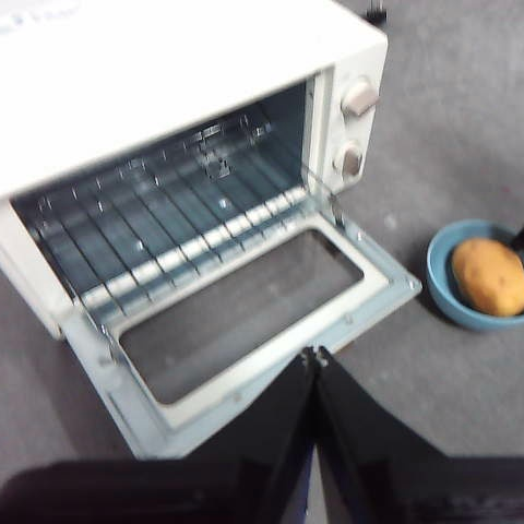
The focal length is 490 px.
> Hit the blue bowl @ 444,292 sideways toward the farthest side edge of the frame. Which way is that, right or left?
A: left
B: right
A
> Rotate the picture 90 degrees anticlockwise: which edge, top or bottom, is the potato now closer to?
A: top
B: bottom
A
